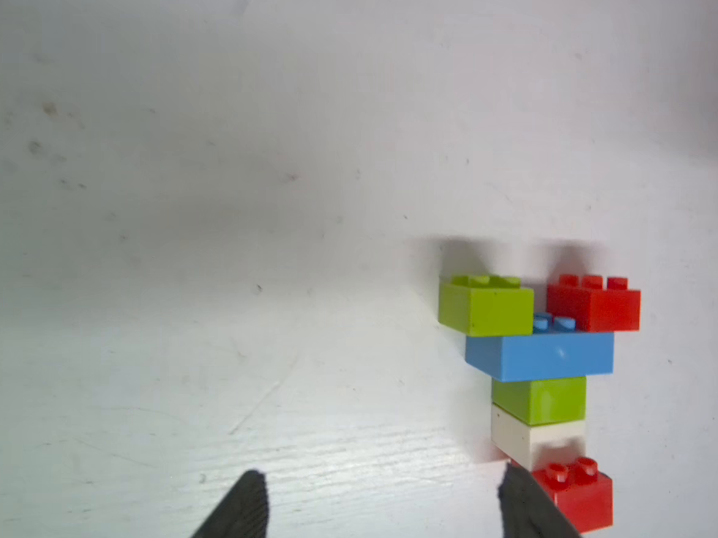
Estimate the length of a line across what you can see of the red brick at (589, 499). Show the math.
Real span: about 3.7 cm
Opposite edges: (558, 463), (611, 525)
Span in the image = sqrt((611 - 558)^2 + (525 - 463)^2) = 82 px
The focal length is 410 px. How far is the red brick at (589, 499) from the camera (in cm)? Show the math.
Distance = focal length * real span / span in the image = 410 * 3.7 / 82 = 18.5 cm
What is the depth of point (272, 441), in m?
0.18
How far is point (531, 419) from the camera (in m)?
0.18
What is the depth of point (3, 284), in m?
0.15
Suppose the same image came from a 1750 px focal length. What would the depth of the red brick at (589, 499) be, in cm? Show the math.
Distance = focal length * real span / span in the image = 1750 * 3.7 / 82 = 79.0 cm
